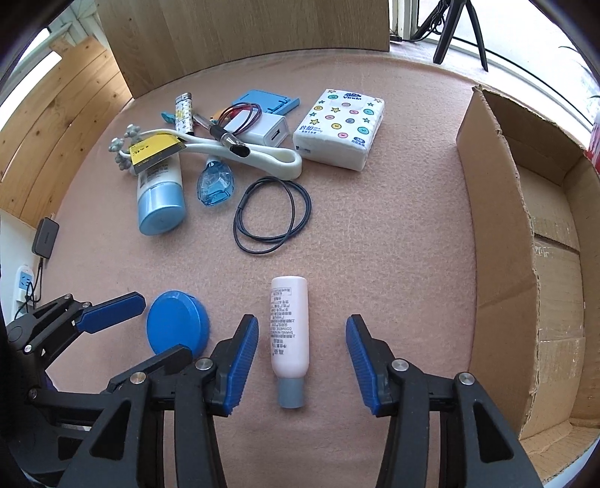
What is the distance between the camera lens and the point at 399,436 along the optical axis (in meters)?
0.045

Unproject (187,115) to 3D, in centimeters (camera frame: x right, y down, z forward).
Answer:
(-13.2, -16.8, 20.9)

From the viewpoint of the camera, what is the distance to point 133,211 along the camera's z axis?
19.1 centimetres

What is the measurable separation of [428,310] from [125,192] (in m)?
0.314

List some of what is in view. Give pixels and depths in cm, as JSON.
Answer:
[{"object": "white charger", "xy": [268, 131], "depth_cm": 16.1}, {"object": "open cardboard box", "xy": [498, 233], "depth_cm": 9.2}, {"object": "patterned tissue pack", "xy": [339, 130], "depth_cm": 14.0}, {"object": "small pink tube", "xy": [289, 334], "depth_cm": 11.7}, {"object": "lighter", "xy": [184, 113], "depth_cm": 20.9}]

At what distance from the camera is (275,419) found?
0.115 metres

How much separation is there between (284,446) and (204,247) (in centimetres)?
14.7

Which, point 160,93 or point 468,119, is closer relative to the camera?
point 468,119

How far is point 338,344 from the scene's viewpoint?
0.125 metres

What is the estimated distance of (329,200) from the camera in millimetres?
155

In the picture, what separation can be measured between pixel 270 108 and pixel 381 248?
177mm

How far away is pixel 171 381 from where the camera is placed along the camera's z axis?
0.071m

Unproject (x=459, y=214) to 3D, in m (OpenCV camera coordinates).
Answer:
(0.113, -0.032, 0.136)

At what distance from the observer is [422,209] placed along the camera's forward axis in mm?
142

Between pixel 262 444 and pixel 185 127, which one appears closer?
pixel 262 444

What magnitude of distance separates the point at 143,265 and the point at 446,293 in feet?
0.752

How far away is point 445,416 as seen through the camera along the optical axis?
2.30 inches

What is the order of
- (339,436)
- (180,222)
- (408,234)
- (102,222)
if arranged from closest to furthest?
(339,436), (408,234), (180,222), (102,222)
